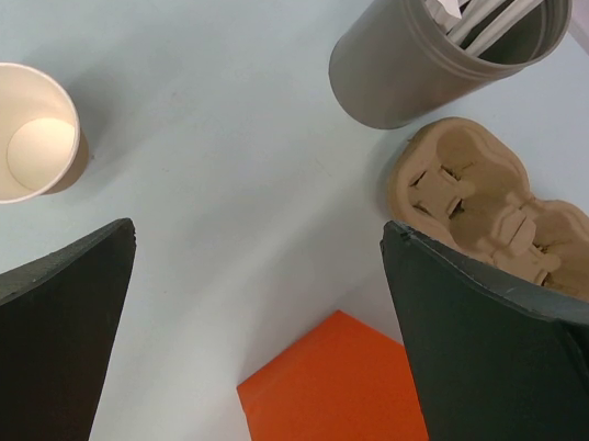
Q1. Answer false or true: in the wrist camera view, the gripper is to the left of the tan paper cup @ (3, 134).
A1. false

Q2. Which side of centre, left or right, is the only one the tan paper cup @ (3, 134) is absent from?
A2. right

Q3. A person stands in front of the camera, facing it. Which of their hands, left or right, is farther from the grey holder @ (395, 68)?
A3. right

